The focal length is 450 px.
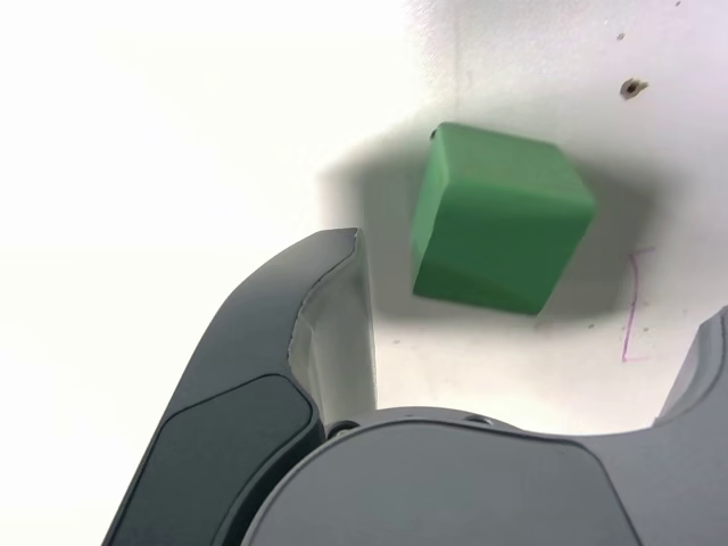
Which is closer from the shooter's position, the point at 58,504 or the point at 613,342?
the point at 613,342

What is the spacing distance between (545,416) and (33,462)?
33.2cm

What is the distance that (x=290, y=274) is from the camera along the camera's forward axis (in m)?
0.096

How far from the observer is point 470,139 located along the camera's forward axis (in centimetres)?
13.0

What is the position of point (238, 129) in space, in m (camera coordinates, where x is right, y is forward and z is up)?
(-0.040, 0.145, 0.047)

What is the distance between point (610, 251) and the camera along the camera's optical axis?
0.163 meters

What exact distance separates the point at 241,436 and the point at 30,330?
0.210 meters

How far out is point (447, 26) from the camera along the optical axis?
12.2 centimetres

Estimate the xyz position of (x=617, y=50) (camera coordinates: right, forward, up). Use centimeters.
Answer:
(7.1, 12.2, 6.2)

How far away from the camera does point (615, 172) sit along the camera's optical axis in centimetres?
14.4

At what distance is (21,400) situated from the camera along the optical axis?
0.257 metres

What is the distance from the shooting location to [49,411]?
261 mm

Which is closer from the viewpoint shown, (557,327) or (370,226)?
(370,226)

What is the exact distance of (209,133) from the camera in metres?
0.147

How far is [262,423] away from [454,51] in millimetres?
112

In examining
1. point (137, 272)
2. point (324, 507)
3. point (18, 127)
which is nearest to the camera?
point (324, 507)

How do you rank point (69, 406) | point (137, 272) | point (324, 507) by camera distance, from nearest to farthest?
point (324, 507), point (137, 272), point (69, 406)

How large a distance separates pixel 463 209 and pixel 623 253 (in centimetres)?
9.2

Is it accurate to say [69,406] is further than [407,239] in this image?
Yes

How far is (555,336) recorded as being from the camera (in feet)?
0.628

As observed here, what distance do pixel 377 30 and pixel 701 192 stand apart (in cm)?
11.8

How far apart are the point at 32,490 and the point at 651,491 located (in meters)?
0.418

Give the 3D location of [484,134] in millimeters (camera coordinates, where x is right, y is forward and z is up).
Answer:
(38, 136, 43)
